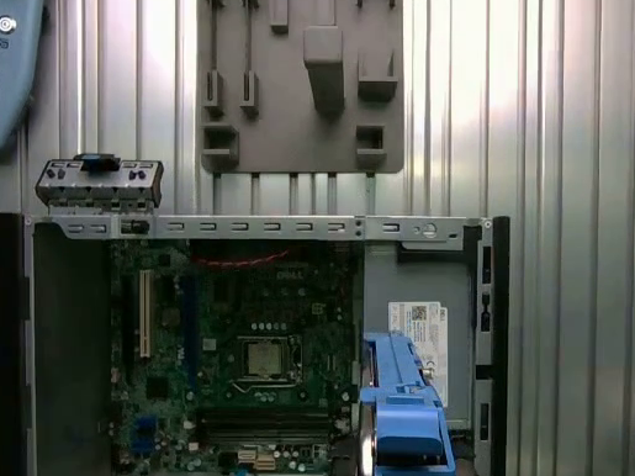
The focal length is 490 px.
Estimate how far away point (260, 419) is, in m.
0.488
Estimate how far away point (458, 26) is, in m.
0.509
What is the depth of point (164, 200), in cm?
50.3
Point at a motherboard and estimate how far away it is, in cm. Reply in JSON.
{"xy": [237, 332], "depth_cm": 48.8}
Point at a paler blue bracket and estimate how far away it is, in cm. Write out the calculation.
Pixel: (414, 464)
Endpoints: (375, 451), (450, 445)
Span in pixels = √((450 - 375)² + (451 - 445)²) = 75 px
Actual span ≈ 2.1 cm
Distance from the camera = focal length × actual span / span in pixels = 490 × 2.1 / 75 = 13.7 cm
